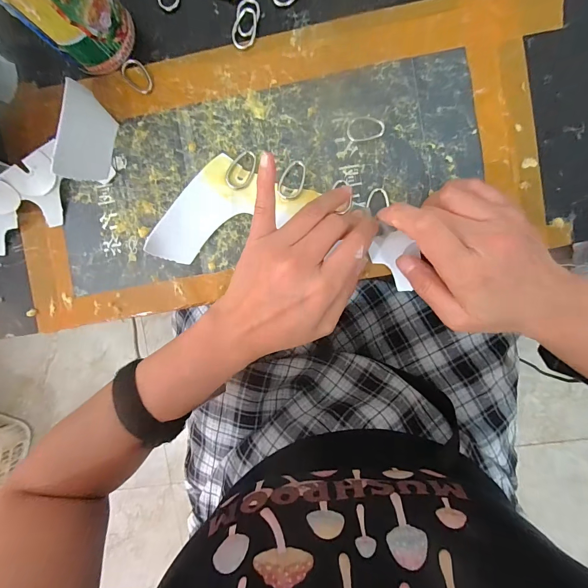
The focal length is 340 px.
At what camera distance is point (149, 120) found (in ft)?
0.95

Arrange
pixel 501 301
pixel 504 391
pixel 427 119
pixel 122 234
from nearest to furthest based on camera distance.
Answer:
pixel 501 301
pixel 427 119
pixel 122 234
pixel 504 391

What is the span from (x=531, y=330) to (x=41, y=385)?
4.613 ft

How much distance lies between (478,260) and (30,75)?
395 millimetres

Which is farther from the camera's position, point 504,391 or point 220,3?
point 504,391

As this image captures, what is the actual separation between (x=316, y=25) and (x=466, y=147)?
156mm

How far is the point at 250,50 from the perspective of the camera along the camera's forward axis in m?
0.28

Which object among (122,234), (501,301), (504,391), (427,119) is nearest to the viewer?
(501,301)

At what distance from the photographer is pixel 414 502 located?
20.8cm

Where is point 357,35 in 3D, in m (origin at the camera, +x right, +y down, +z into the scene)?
(0.051, -0.206, 0.270)

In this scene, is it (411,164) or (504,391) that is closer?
(411,164)

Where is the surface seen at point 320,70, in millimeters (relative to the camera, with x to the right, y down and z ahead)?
(21, -181, 275)

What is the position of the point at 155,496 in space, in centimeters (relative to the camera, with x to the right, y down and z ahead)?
(-47.0, 69.0, 115.0)

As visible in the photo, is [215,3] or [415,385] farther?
[415,385]

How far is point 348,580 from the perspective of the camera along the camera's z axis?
0.18 meters

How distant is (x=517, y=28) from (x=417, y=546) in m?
0.36

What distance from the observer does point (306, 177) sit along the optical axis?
27.7 cm

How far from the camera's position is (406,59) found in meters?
0.27

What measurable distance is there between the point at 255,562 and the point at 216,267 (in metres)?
0.20

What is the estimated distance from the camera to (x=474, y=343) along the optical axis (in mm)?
395

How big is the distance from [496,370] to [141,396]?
378 mm

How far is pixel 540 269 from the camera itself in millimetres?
223

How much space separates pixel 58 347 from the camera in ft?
3.72
